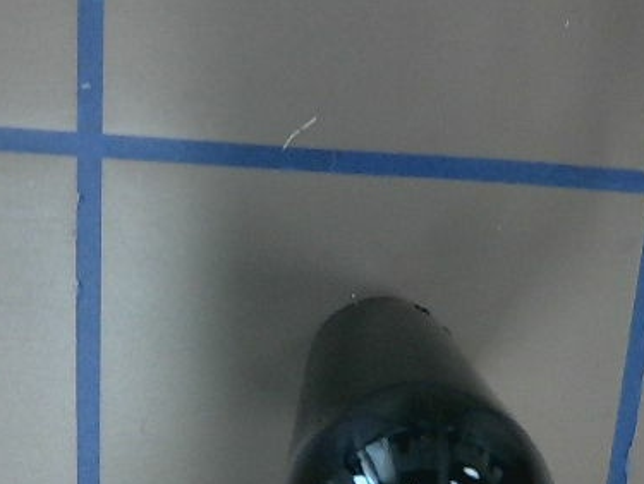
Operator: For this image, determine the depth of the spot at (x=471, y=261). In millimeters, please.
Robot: It's roughly 341 mm from the lens.
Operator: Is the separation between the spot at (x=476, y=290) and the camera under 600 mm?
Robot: yes
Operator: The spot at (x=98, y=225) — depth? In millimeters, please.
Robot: It's about 337 mm away.
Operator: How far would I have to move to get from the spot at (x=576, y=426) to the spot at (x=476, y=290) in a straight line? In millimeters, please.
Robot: ~81 mm
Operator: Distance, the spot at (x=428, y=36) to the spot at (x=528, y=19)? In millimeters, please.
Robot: Somewhere around 41 mm.
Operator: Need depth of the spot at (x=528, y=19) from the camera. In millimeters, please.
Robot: Close to 325 mm.
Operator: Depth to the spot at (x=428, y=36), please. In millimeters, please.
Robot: Its depth is about 326 mm.
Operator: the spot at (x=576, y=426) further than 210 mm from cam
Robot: yes
